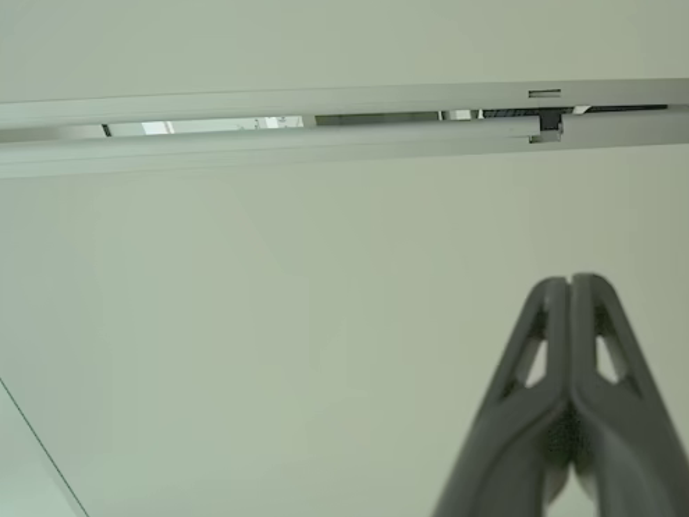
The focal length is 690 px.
(1) Taking depth into account, what's the distance between pixel (159, 45) and pixel (625, 226)? Report lengths in millimetres. Roughly is fine. Answer in a sentence.
Solution: distance from pixel (159, 45) to pixel (625, 226) is roughly 547 mm
(2) Of pixel (428, 471) and pixel (288, 257), which has the smaller depth? Answer in a sentence.
Solution: Looking at pixel (428, 471) and pixel (288, 257), the camera sits closer to pixel (288, 257).
(3) Estimate the distance between the camera and pixel (159, 45). Report lengths in millimetres. Roughly is fine. Answer in a sentence.
Solution: In camera coordinates, pixel (159, 45) has a depth of 778 mm.
